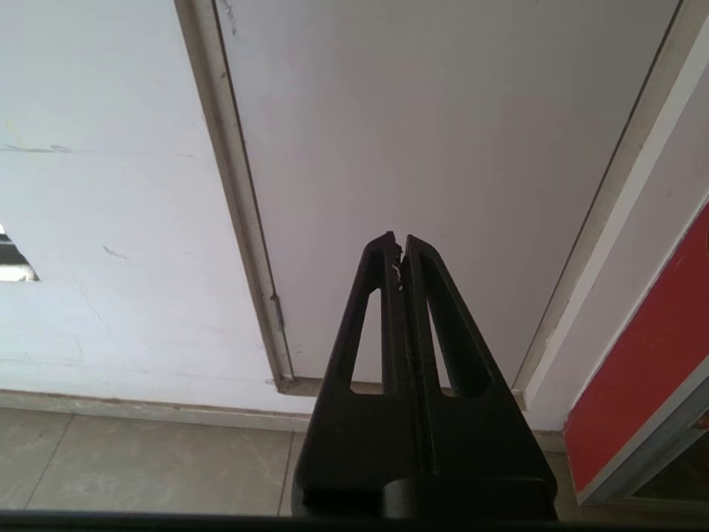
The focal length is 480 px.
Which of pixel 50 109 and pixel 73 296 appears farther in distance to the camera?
pixel 73 296

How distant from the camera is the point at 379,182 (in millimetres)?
693

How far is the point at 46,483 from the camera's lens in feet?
3.759

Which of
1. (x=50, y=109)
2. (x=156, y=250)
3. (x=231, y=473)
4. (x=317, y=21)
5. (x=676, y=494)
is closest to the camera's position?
(x=317, y=21)

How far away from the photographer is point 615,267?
0.727m

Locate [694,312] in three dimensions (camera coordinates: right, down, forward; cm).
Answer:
(45.1, 6.1, 63.3)

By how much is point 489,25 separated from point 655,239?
39.1cm

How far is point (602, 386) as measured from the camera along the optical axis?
88.7cm

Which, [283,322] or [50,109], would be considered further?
[283,322]

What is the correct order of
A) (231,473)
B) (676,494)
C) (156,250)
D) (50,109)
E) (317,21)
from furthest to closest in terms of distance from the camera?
(231,473) > (676,494) > (156,250) > (50,109) > (317,21)

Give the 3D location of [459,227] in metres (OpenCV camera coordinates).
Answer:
(0.160, -0.061, 0.740)

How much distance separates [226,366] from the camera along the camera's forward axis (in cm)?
104.1

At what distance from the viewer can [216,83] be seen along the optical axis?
1.992 feet

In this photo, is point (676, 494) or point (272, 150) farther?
point (676, 494)

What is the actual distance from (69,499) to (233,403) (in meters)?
0.432

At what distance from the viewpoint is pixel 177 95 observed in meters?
0.589

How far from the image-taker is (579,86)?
1.859 feet

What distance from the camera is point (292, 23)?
1.781 feet

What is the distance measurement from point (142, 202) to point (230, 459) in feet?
2.408

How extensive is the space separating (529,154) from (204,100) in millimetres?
424

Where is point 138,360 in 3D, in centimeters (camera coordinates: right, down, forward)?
(-47.7, 20.7, 105.5)

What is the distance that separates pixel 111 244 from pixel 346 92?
1.544 feet

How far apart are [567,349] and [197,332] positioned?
710mm
